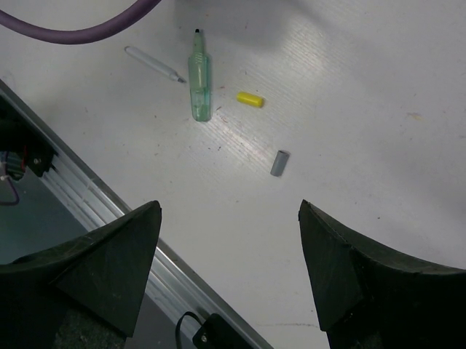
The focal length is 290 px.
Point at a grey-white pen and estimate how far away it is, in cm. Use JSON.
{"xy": [153, 65], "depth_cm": 40.5}
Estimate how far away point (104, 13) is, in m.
0.43
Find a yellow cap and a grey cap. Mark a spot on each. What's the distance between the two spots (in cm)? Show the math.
Yellow cap: pixel (249, 99), depth ≈ 34.8 cm
Grey cap: pixel (280, 163), depth ≈ 34.3 cm
Gap in the image plane ≈ 8.7 cm
Depth gap = 34.8 − 34.3 = 0.5 cm
Total distance = √(gap in the image plane² + depth gap²) = √(8.7² + 0.5²) = 8.7 cm
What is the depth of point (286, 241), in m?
0.36
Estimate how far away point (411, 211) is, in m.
0.30
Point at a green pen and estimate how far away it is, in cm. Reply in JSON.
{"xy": [200, 83], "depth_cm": 36.7}
